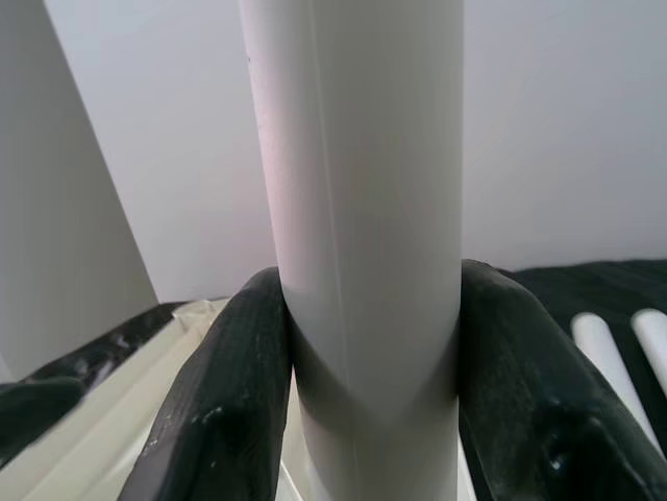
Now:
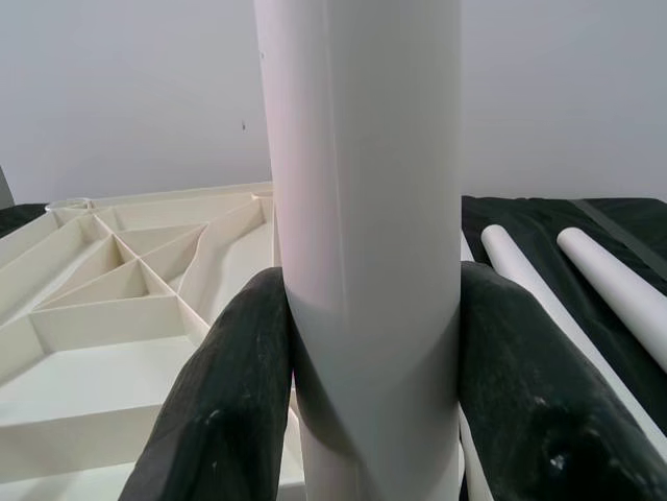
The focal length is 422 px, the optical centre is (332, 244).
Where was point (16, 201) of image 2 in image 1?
[159, 300]
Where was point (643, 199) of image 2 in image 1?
out of view
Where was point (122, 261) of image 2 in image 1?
hidden
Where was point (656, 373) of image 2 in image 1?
out of view
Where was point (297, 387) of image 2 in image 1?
on the gripper
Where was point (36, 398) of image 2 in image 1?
out of view
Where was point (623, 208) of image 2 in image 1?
out of view
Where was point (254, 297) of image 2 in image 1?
on the gripper
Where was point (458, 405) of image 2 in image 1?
on the gripper
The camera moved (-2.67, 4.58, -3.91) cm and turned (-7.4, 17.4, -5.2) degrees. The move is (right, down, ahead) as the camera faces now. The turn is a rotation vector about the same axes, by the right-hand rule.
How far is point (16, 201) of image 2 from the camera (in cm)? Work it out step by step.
Same point in image 1: (159, 300)
Lens distortion: small
Without the rotation = (159, 300) rotated by (7.4, -17.4, 5.2) degrees = (-19, 225)
Disparity in x = -19 − 16 = -35 px
Pixels from centre = -19 − 332 = -351 px
Depth = (focal length × move right − pixels from centre × move ahead) ÷ disparity = (422 × (-2.67) − (-351) × (-3.91)) ÷ (-35) = (-1126.74 − 1372.41) ÷ (-35) = -2499.15 ÷ (-35) = 71.4 cm
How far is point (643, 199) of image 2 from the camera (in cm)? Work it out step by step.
Same point in image 1: out of view, so can't triangulate
Estimated depth ≈ 53.7 cm
